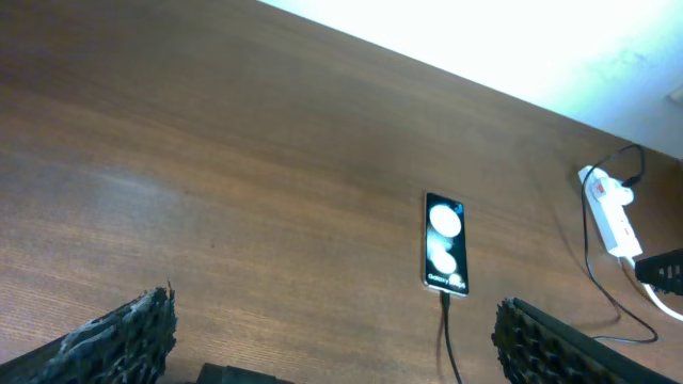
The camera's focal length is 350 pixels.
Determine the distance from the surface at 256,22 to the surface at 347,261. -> 522 mm.
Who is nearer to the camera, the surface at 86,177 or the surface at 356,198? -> The surface at 86,177.
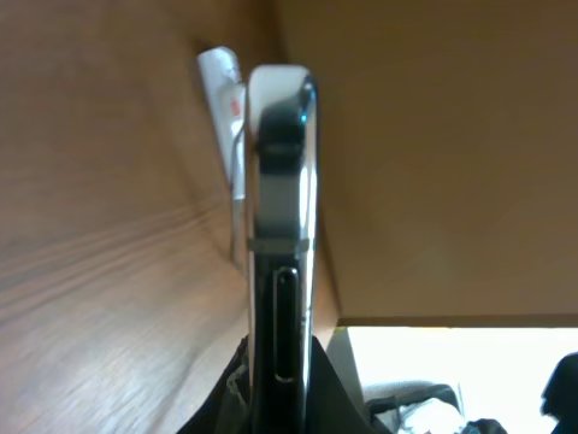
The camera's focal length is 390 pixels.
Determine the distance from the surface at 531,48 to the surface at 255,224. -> 879 mm.
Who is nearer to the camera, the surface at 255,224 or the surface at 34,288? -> The surface at 255,224.
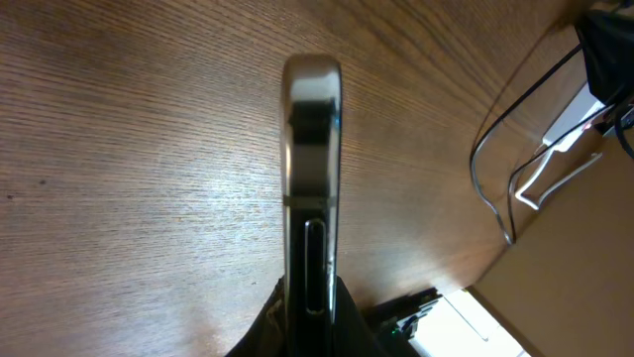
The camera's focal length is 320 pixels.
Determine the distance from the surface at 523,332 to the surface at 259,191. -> 885 mm.
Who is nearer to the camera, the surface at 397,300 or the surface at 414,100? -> The surface at 414,100.
